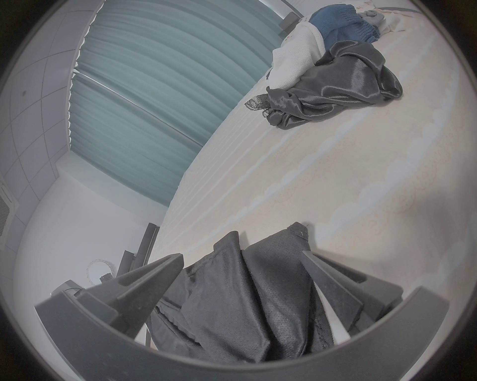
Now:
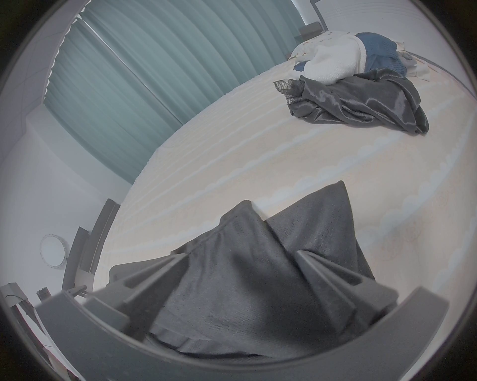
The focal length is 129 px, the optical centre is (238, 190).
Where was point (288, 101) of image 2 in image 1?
[264, 114]
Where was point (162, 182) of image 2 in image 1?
[189, 203]
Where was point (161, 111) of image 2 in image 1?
[181, 139]
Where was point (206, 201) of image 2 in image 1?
[213, 214]
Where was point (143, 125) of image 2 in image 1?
[169, 154]
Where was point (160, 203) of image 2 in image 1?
[187, 221]
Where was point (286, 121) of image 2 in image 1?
[267, 132]
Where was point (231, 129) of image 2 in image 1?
[232, 149]
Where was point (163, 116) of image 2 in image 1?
[184, 143]
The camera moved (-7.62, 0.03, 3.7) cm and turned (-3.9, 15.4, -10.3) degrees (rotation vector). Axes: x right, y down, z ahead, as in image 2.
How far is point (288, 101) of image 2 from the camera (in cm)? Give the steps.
In image 1: (264, 114)
Lens distortion: too large to triangulate
Depth ≈ 20.2 cm
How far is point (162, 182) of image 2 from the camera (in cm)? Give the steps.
In image 1: (189, 203)
Lens distortion: too large to triangulate
Depth ≈ 40.9 cm
